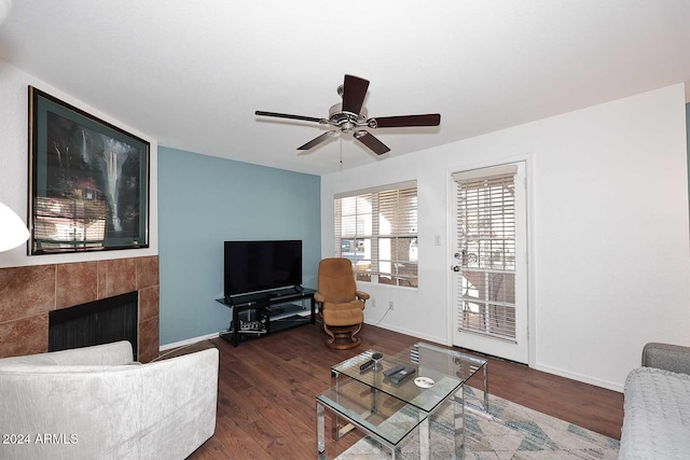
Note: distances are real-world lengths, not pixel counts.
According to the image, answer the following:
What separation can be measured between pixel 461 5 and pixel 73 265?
311 centimetres

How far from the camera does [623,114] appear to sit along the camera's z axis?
2.38 meters

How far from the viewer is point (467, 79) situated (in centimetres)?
205

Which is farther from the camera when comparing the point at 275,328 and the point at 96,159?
the point at 275,328

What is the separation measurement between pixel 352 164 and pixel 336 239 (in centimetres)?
129

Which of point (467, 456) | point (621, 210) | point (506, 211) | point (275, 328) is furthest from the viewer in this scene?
point (275, 328)

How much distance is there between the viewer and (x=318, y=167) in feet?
14.9

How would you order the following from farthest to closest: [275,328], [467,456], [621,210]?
[275,328], [621,210], [467,456]

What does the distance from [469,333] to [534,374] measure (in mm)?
701

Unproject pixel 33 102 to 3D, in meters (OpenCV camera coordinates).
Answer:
(-2.09, -0.86, 1.95)

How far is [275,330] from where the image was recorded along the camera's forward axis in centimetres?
389

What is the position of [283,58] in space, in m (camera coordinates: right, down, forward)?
(-0.38, -1.06, 1.80)

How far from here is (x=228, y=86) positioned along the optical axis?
6.97ft

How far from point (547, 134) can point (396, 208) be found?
191 centimetres

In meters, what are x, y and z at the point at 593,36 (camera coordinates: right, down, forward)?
(1.39, -1.08, 1.61)

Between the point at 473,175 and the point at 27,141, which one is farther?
the point at 473,175

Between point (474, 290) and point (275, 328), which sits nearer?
point (474, 290)

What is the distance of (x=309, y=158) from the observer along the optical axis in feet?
13.2

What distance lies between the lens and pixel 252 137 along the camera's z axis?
10.4ft

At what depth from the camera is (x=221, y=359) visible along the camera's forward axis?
3.17 meters

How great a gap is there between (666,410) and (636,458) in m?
0.44

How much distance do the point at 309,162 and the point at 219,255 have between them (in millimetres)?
1813

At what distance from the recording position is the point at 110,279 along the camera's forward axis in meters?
2.58
